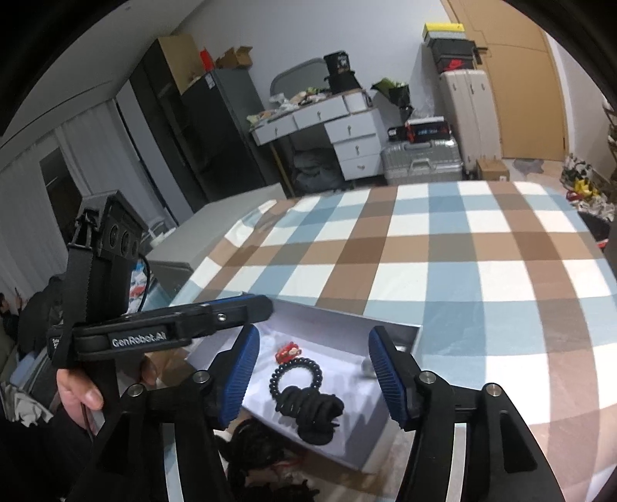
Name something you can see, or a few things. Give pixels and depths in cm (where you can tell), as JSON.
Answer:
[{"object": "grey open box", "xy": [397, 336]}, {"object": "black scrunchie", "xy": [312, 412], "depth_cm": 14.0}, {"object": "black coil hair tie", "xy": [297, 372]}]

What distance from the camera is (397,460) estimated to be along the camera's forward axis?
0.397 feet

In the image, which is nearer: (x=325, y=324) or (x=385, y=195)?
(x=325, y=324)

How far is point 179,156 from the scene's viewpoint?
214.6cm

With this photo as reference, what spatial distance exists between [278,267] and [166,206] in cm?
319.6

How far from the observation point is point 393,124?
1569 mm

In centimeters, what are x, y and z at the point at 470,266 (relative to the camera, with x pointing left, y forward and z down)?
(-18.1, 23.5, -0.2)

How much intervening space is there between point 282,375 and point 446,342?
0.157 meters

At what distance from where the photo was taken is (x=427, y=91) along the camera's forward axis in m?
1.310

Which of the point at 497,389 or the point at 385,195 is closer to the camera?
the point at 497,389

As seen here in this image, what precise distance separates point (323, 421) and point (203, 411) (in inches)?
4.23

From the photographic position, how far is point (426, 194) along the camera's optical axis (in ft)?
1.310

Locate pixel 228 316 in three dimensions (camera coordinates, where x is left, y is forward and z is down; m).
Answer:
(0.056, 0.147, 0.031)

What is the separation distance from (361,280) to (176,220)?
3322mm

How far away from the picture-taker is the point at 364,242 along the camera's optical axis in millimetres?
349

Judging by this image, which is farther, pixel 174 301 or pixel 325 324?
pixel 174 301

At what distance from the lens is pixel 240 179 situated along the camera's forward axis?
6.590 feet

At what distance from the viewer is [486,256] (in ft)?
0.766
